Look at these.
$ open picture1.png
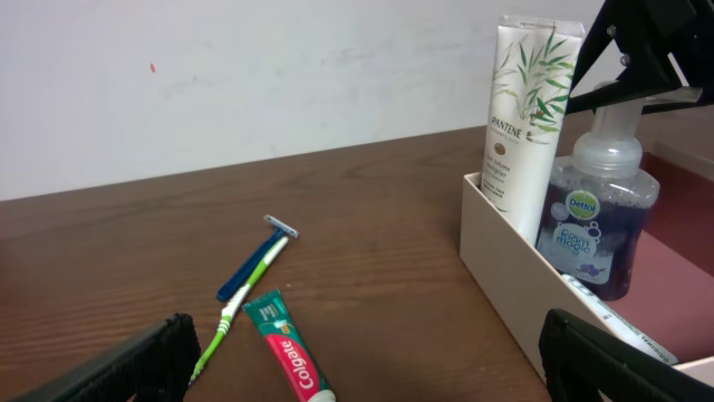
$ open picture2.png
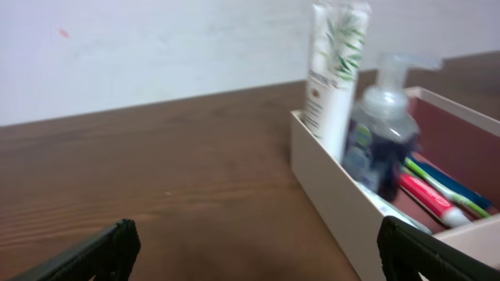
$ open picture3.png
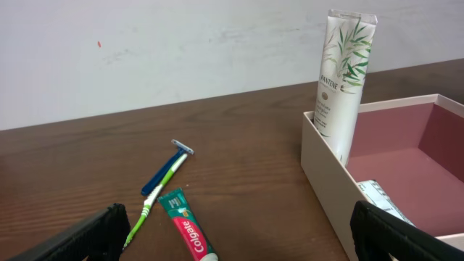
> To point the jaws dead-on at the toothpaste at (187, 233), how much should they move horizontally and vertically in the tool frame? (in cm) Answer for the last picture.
5.1 cm left, 14.5 cm down
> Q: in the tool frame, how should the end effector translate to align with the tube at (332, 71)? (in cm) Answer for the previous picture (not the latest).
7.6 cm right, 2.6 cm up
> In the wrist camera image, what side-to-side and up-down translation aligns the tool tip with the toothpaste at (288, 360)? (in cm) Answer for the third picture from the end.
5.1 cm left, 14.5 cm down
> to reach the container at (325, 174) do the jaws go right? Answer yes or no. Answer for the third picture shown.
yes
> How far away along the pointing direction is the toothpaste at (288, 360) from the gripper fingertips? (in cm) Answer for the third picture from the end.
11.3 cm
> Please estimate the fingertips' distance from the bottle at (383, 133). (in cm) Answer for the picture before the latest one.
20.9 cm
